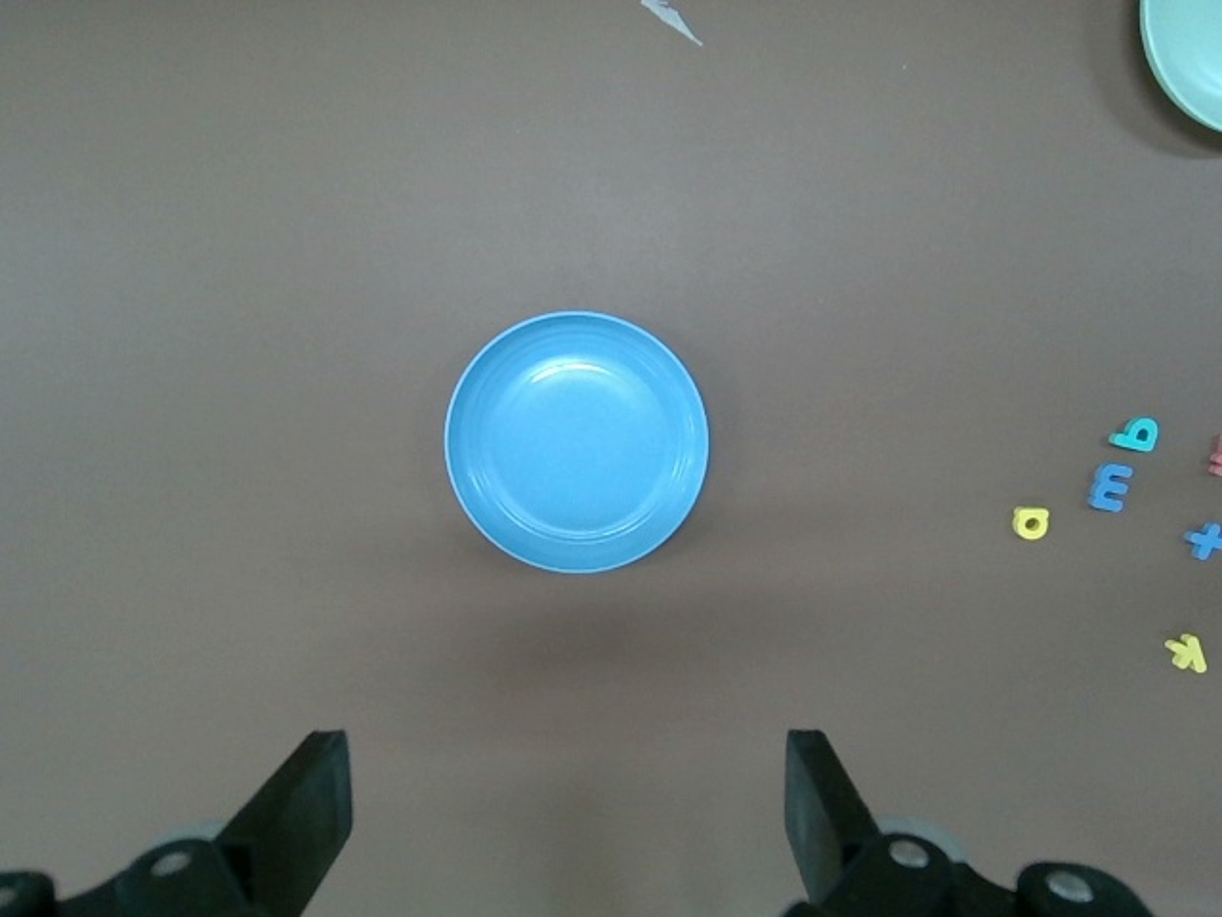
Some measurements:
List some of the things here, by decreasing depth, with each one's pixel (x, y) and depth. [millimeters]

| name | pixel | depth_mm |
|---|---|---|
| yellow letter | [1030, 522] | 584 |
| blue plate | [577, 442] | 572 |

